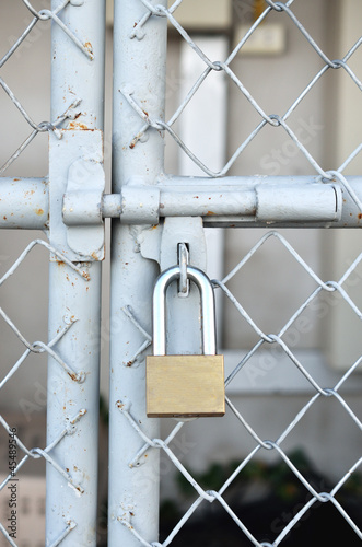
How long is the padlock shackle at (205, 309), as best you can tell (m)? Just the number.
0.057
How long is the padlock at (188, 370), as best you can tell (m)? Just the number.
0.092
Any idea how wide the padlock shackle at (205, 309) is (m)? Just the number.
0.038
width of the padlock at (188, 370) (m)? Just the number.
0.047
Give me the range from the camera to the padlock at (188, 370). [m] Just the number.
0.521
How far into the scene is the padlock shackle at (205, 309), counting from the camera (m)? Just the number.
0.533
How far is the padlock shackle at (205, 309) from the padlock at (188, 370) (m)? Just the number.
0.040
